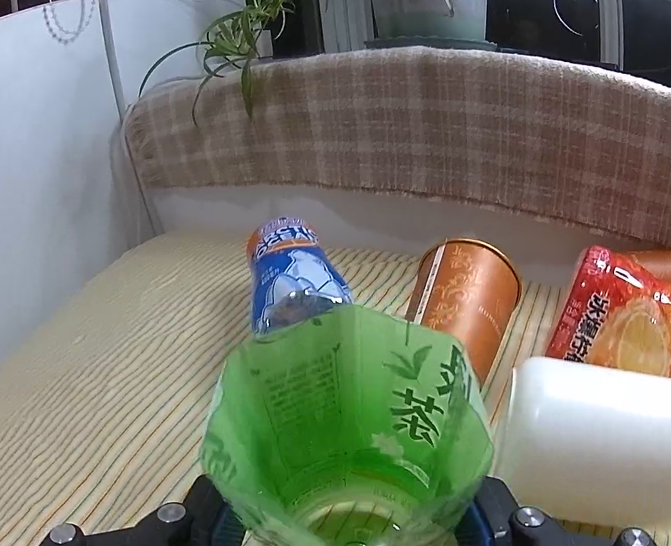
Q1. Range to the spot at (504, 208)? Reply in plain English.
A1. Roughly 0.299m from the viewpoint.

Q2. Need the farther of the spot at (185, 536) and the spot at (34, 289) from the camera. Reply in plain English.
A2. The spot at (34, 289) is the farther one.

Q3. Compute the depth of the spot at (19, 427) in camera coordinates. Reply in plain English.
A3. 0.216m or so.

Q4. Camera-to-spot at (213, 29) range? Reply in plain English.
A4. 0.308m or so.

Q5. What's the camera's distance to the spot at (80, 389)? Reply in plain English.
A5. Depth: 0.249m.

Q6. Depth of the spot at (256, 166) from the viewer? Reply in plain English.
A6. Approximately 0.408m.

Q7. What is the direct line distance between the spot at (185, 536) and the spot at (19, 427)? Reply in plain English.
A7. Around 0.282m, point to point.

